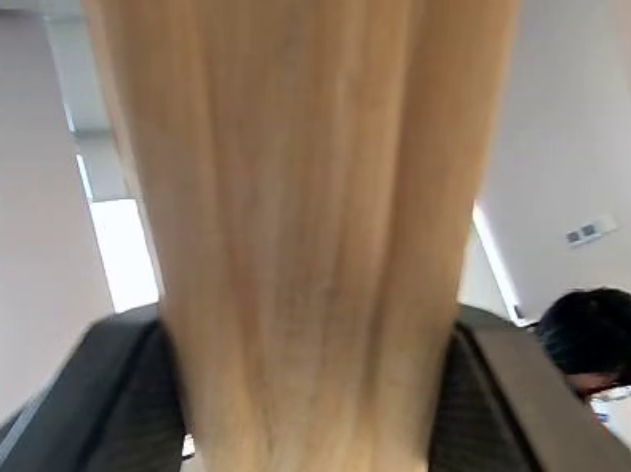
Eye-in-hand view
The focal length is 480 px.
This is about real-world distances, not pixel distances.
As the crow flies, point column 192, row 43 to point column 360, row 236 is three centimetres.
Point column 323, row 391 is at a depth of seven centimetres.
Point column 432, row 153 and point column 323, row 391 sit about four centimetres from each other.
